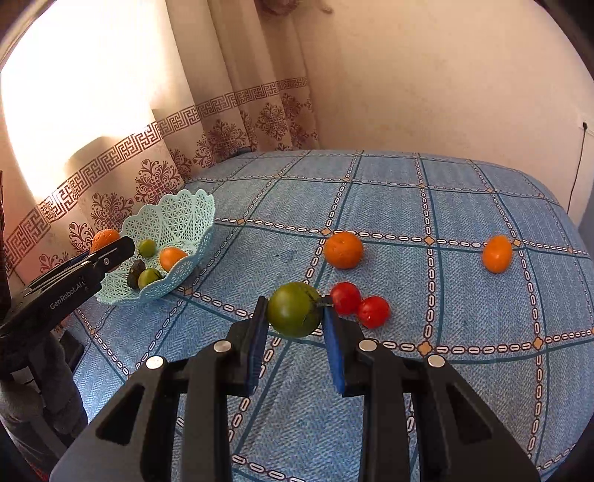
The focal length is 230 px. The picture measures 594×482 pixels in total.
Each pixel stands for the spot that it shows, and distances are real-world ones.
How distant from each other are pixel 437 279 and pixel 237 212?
291 mm

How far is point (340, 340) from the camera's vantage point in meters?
0.08

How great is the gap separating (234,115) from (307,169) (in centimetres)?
34.9

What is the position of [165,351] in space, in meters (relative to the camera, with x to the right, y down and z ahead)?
(-0.134, 0.111, 0.190)

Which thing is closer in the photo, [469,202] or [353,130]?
[469,202]

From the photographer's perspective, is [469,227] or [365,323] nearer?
[365,323]

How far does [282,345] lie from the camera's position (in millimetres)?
186

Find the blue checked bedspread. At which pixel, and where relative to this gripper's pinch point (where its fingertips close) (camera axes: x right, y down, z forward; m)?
(408,192), offset (0.169, -0.114, 0.176)

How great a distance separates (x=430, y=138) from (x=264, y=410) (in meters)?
1.12

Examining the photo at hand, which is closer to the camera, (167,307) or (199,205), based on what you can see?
(167,307)

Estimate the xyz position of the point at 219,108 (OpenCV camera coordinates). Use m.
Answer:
(-0.217, -0.394, 0.553)

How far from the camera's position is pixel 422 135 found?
0.84 meters

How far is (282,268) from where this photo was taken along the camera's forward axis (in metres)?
0.25

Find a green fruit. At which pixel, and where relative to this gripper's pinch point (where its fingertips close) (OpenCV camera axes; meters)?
[295, 312], offset (-0.001, -0.004, -0.023)

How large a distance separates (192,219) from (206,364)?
308 millimetres

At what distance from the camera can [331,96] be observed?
91.2cm

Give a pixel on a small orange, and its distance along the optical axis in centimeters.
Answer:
(172, 257), 24.8 centimeters

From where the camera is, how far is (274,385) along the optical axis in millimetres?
159

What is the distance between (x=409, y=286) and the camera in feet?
0.65

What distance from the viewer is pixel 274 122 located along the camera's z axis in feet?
2.38
